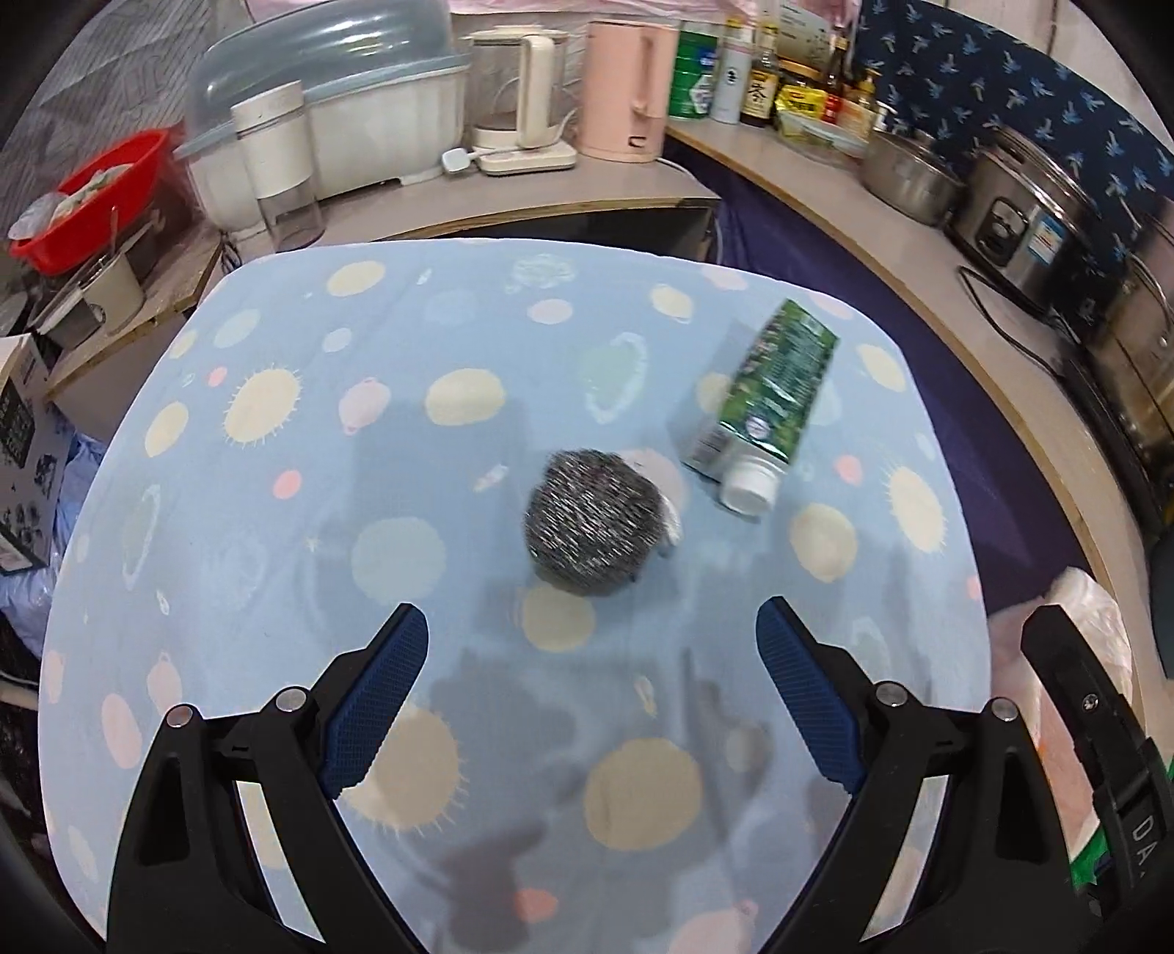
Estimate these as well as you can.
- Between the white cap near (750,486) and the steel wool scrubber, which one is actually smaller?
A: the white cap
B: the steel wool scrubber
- A
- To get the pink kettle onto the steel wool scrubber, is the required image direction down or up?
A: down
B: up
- A
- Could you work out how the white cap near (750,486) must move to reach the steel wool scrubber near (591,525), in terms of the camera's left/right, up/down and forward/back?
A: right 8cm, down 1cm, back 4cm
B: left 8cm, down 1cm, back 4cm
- B
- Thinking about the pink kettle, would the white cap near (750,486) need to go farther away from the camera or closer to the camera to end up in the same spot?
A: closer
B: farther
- B
